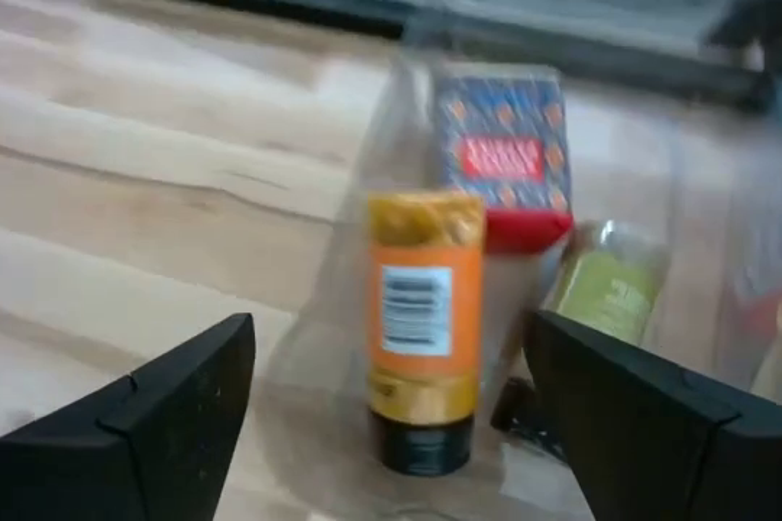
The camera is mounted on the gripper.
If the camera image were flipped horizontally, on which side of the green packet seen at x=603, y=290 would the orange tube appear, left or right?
Right
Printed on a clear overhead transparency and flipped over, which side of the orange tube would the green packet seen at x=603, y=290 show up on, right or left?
Left
